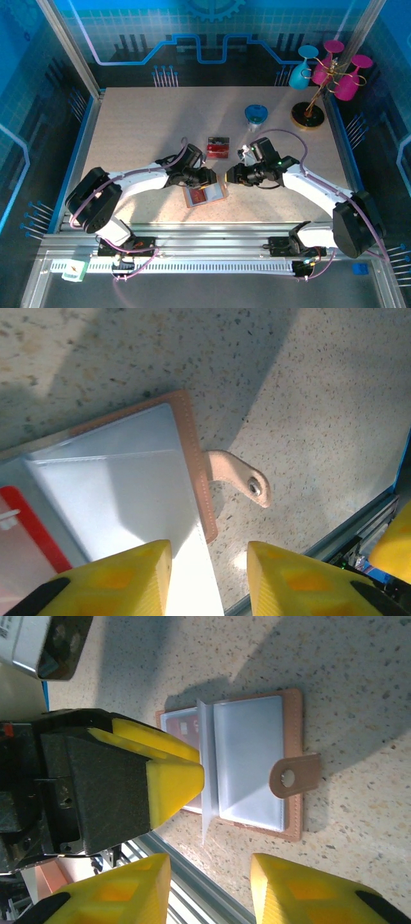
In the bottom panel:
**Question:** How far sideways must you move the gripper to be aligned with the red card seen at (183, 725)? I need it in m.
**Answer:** Left 0.024 meters.

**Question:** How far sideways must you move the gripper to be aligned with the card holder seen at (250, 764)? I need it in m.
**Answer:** Right 0.031 meters.

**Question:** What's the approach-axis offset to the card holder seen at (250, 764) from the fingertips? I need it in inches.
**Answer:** 3.9 inches.

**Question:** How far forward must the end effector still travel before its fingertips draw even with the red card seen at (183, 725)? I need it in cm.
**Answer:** 16.4 centimeters.

